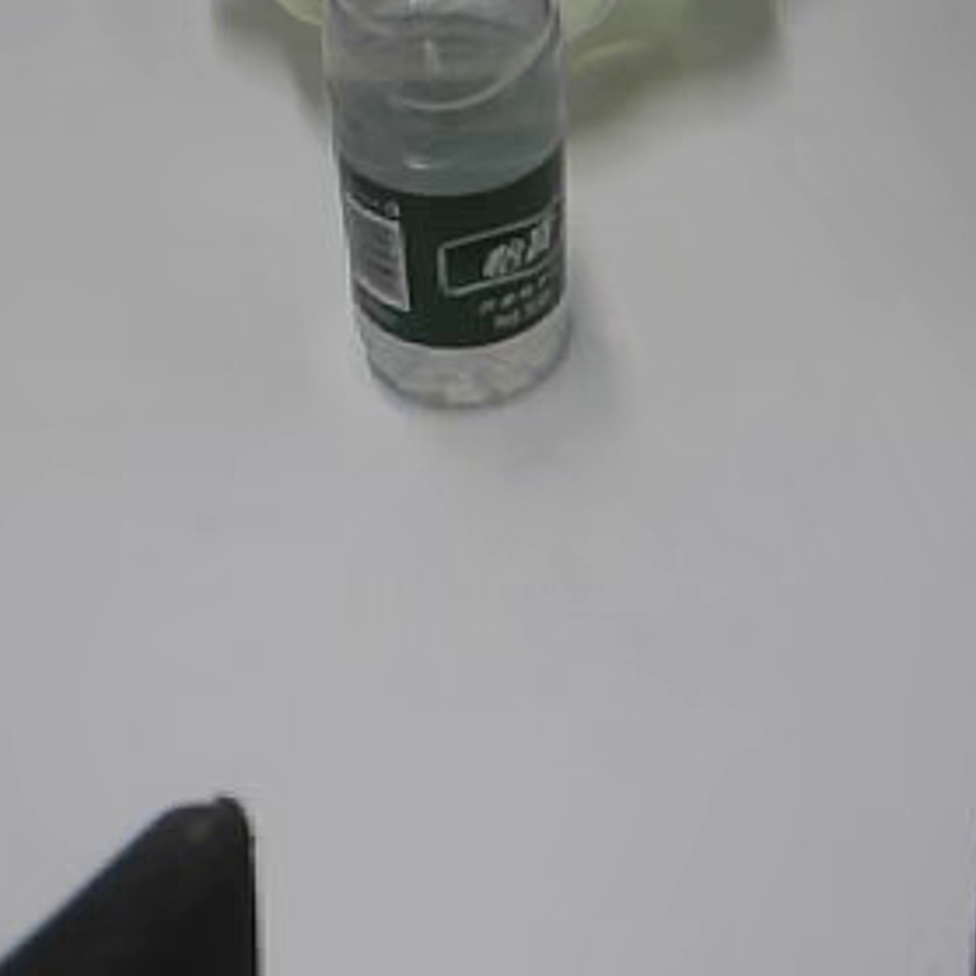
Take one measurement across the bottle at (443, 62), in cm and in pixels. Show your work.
Actual size ≈ 5.6 cm
Opposite edges: (323, 64), (561, 61)
Size in the image = √((561 - 323)² + (64 - 61)²) = 238 px
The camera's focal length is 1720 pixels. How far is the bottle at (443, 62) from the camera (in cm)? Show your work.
Depth = focal length · actual size / size in the image = 1720 · 5.6 / 238 = 40.5 cm
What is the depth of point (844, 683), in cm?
41.4
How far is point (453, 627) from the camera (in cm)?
42.6
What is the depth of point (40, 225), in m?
0.527
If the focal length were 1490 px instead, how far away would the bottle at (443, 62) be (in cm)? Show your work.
Depth = focal length · actual size / size in the image = 1490 · 5.6 / 238 = 35.1 cm
